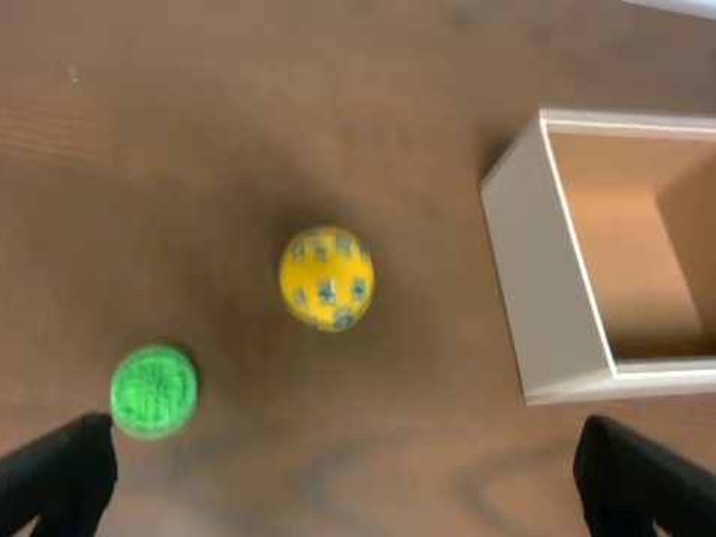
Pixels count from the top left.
**Which horizontal direction in the camera image points from the green disc at (154,378) toward the ball at (327,273): right or left?**
Right.

**To set a block down between the ball at (327,273) and the green disc at (154,378) in the image, which side of the ball at (327,273) should it go on, left or right?**
Left.

